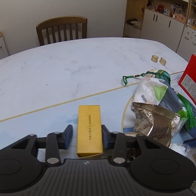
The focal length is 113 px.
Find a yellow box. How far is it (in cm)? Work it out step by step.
Position in the image: (89, 131)
Opposite edges: (77, 131), (101, 131)
Size in pixels = 101 - 77 = 24 px
Real size ≈ 2.8 cm
Depth = focal length * real size / size in pixels = 113 * 2.8 / 24 = 13.2 cm
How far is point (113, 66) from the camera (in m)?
0.280
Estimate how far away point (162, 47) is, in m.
0.431
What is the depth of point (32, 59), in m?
0.310
